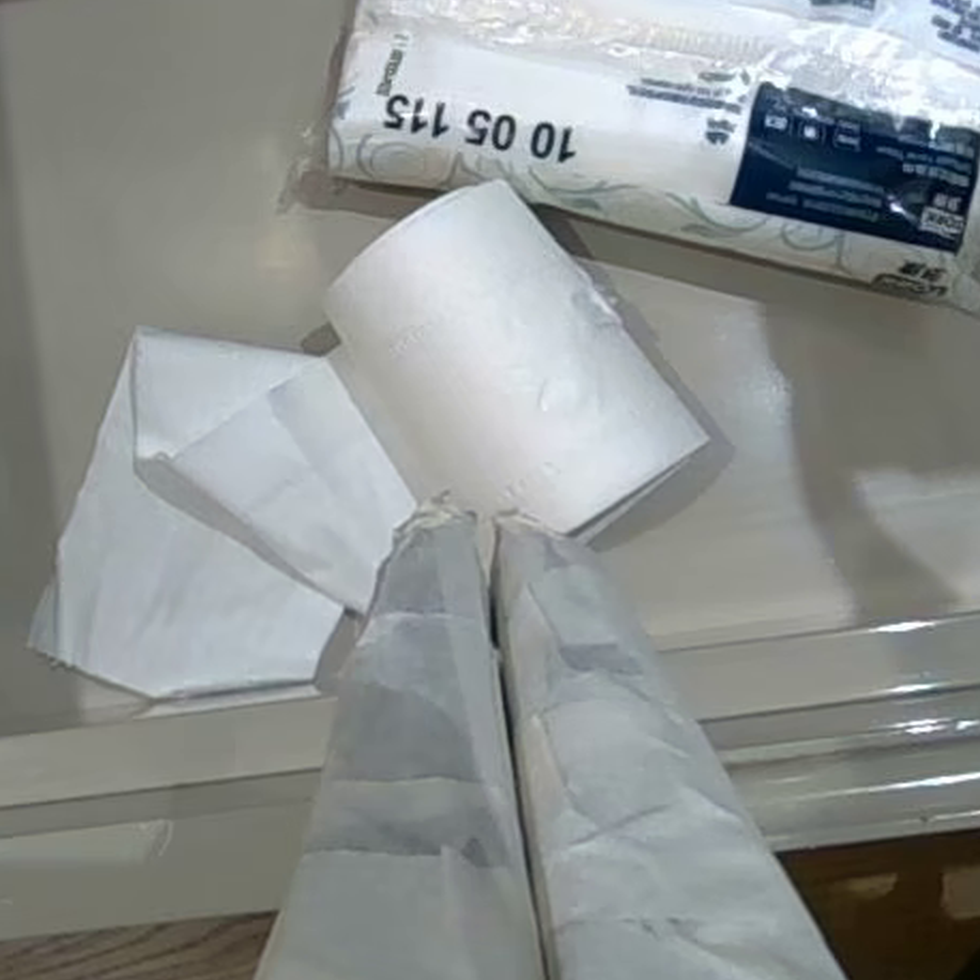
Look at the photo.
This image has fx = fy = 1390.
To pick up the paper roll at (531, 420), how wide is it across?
About 4.0 in
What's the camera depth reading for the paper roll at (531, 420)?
About 15.4 in
